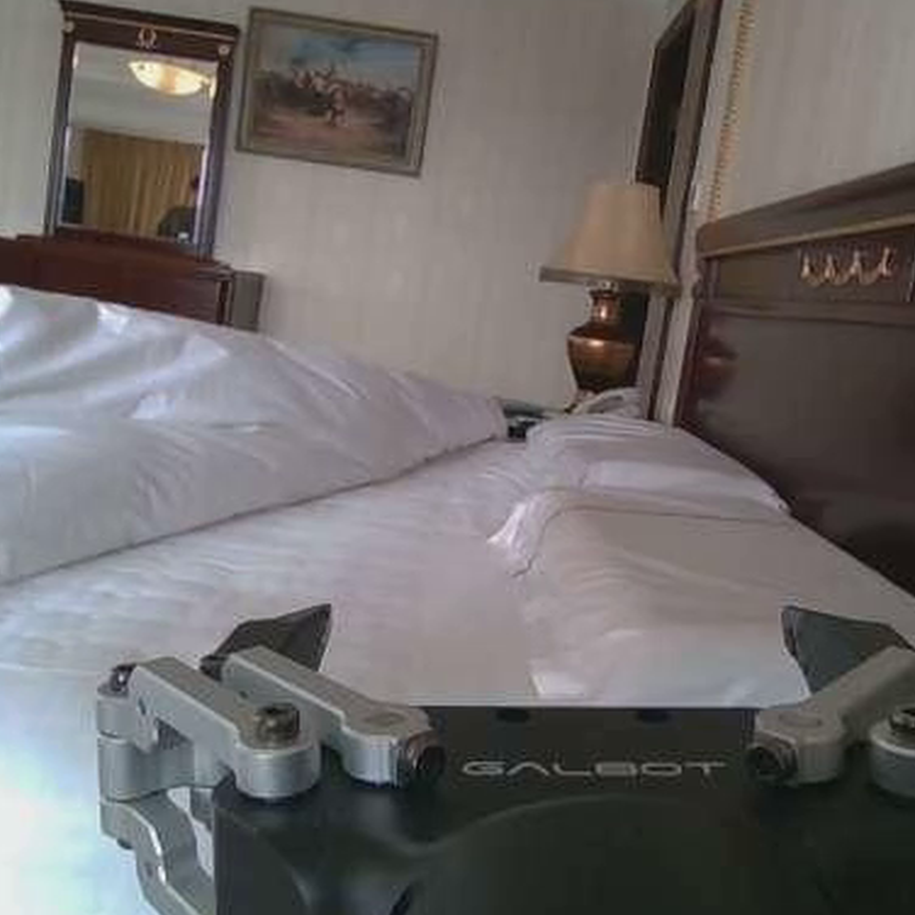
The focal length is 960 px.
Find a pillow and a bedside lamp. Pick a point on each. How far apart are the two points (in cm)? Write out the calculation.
Pillow: pixel (609, 453), depth ≈ 171.8 cm
Bedside lamp: pixel (614, 254), depth ≈ 281.2 cm
Gap in the image plane ≈ 54.9 cm
Depth gap = 281.2 - 171.8 = 109.4 cm
Distance = √(gap in the image plane² + depth gap²) = √(54.9² + 109.4²) = 122.4 cm
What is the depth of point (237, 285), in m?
3.792
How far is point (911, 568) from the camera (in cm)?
120.6
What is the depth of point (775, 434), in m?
1.775
